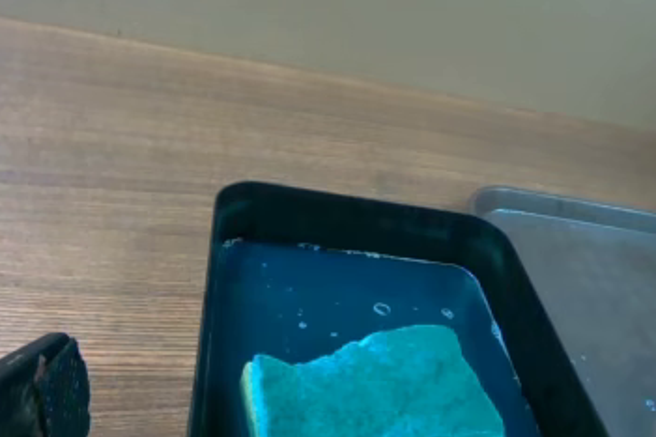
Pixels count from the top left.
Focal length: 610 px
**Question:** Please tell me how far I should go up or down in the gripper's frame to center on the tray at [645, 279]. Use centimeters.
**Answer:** Go 22.6 cm down.

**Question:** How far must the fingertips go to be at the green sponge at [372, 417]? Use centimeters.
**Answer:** 17.8 cm from the fingertips.

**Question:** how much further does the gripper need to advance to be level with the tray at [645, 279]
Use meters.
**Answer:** The tray at [645, 279] is 0.310 m ahead.

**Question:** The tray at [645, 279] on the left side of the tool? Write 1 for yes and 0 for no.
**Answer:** 0

